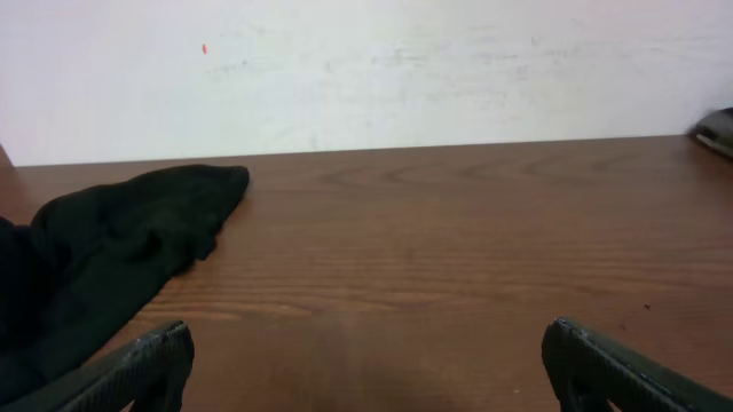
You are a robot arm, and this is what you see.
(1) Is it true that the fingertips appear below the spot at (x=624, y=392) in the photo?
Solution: No.
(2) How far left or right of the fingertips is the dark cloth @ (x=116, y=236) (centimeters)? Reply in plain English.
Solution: Seen from the wrist camera, the dark cloth is offset from the fingertips by 25.8 centimeters left.
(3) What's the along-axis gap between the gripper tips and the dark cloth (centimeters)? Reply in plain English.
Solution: Only counting the approach direction, the dark cloth is forward of the fingertip plane by 25.3 centimeters.
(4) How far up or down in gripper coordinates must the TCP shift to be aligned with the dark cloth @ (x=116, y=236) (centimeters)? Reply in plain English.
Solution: The gripper's vertical error to the dark cloth @ (x=116, y=236), expressed in its own frame, is 12.1 centimeters down.
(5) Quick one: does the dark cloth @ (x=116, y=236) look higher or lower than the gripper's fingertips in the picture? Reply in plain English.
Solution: The dark cloth @ (x=116, y=236) is higher in the picture.
